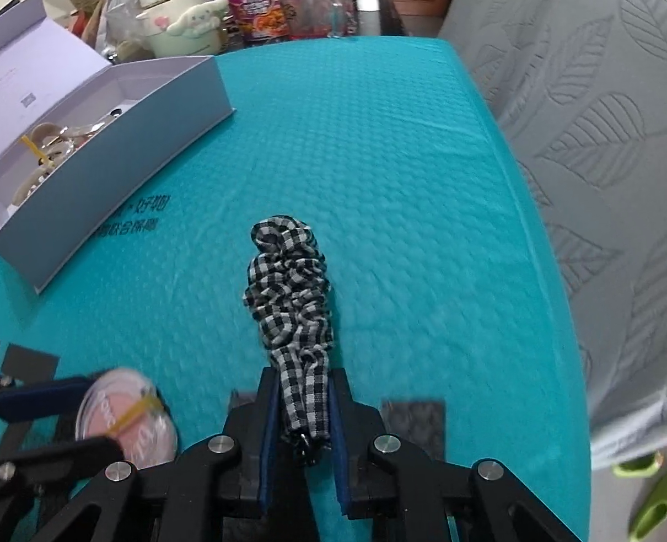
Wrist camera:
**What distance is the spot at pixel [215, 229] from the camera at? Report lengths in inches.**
approximately 7 inches

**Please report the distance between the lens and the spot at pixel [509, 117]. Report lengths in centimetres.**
approximately 35 centimetres

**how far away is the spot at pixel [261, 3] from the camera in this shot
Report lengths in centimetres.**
approximately 37 centimetres

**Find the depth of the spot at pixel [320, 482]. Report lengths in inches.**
approximately 4 inches

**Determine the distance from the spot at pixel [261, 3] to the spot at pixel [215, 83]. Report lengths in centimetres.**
approximately 27 centimetres

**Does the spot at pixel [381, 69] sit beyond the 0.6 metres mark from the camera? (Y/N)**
N

